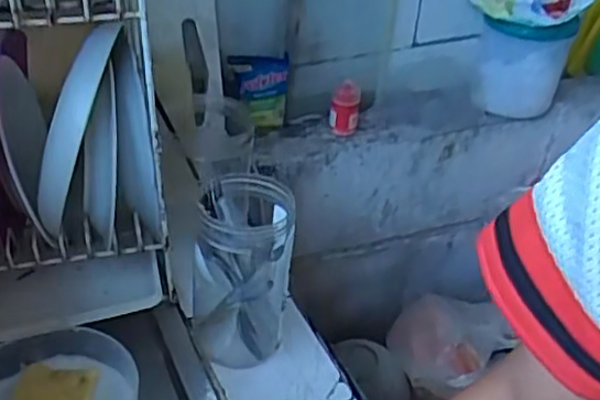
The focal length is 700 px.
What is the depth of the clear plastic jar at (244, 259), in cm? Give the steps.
Opposite edges: (251, 174), (230, 368)
True size ≈ 18.4 cm
Apparent size = sqrt((251 - 230)^2 + (368 - 174)^2) = 195 px
Distance = focal length * true size / apparent size = 700 * 18.4 / 195 = 66.1 cm
